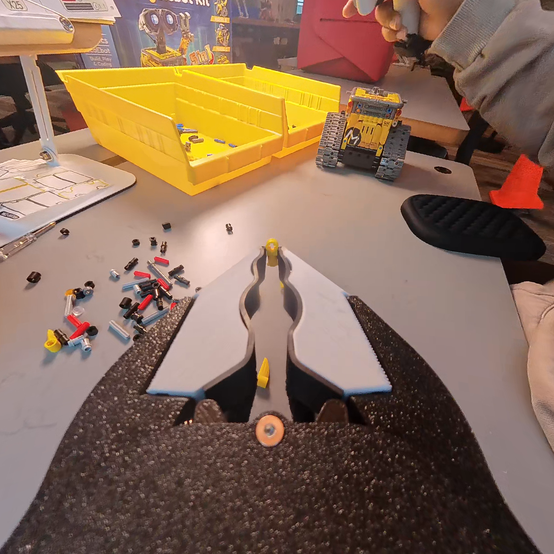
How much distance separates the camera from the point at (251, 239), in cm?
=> The point at (251, 239) sits about 30.3cm away.
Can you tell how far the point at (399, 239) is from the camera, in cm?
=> That's 33.2cm.
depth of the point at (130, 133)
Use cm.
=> Around 35.1cm.
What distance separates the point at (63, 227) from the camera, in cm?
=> About 28.5cm.
